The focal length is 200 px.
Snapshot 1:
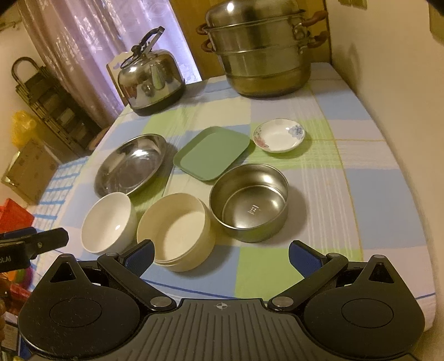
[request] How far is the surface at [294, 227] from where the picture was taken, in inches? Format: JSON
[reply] {"result_in": 11.2}
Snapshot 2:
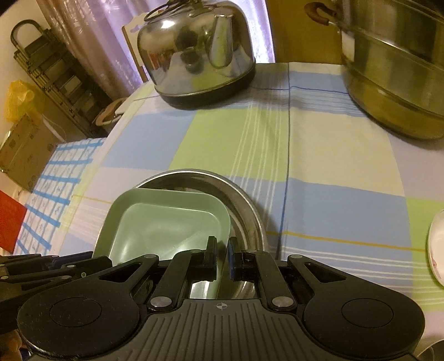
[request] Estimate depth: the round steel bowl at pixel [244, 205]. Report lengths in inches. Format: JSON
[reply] {"result_in": 8.5}
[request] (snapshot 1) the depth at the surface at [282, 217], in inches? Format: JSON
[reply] {"result_in": 10.6}
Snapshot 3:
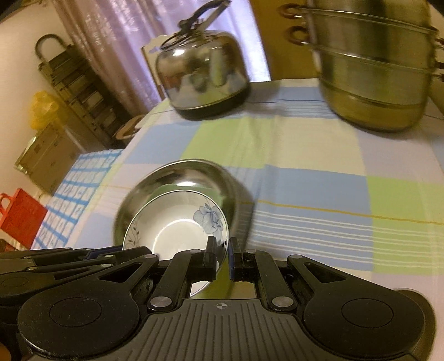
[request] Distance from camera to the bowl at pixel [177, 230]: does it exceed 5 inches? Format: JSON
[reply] {"result": true}
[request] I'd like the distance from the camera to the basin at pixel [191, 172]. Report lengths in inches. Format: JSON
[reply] {"result_in": 13.2}
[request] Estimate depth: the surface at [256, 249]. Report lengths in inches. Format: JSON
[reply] {"result_in": 10.1}
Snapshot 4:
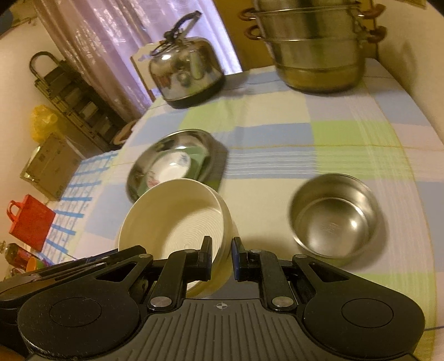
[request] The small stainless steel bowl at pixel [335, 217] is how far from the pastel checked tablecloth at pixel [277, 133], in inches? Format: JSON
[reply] {"result_in": 8.3}
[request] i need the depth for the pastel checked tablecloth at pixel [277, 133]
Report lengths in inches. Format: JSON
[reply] {"result_in": 15.5}
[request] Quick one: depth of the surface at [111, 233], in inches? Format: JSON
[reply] {"result_in": 15.8}
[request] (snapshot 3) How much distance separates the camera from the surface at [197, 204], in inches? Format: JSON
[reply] {"result_in": 6.9}
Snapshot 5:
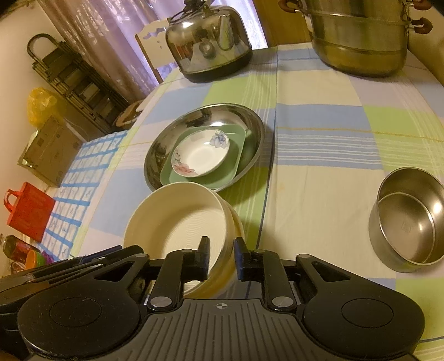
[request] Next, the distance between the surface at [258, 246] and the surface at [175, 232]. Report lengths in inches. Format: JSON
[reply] {"result_in": 4.0}
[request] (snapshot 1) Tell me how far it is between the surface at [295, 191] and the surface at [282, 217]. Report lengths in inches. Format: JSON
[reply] {"result_in": 2.8}
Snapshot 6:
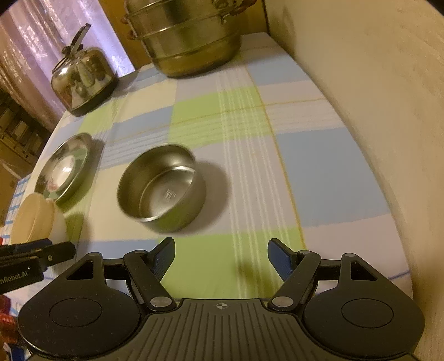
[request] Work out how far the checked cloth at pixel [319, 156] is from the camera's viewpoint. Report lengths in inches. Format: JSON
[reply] {"result_in": 10.1}
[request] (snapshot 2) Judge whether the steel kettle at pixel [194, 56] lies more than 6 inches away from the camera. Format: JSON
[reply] {"result": true}
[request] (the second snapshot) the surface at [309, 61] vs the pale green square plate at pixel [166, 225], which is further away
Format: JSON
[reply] {"result": "surface at [309, 61]"}
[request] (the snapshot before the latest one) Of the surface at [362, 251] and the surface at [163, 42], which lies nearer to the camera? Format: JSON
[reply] {"result": "surface at [362, 251]"}
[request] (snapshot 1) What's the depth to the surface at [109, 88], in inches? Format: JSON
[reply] {"result_in": 64.1}
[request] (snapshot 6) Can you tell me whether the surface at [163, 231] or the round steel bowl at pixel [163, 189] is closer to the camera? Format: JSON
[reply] {"result": "surface at [163, 231]"}
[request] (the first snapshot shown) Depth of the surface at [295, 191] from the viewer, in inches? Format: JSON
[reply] {"result_in": 12.5}
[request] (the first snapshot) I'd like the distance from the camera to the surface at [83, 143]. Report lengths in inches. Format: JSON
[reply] {"result_in": 78.5}
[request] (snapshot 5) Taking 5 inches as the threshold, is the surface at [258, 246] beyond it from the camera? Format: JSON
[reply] {"result": true}
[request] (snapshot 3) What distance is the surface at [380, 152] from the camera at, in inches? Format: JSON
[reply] {"result_in": 10.8}
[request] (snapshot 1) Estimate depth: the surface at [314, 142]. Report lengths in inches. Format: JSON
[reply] {"result_in": 14.5}
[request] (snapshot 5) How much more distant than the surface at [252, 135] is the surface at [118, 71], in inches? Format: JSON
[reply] {"result_in": 52.3}
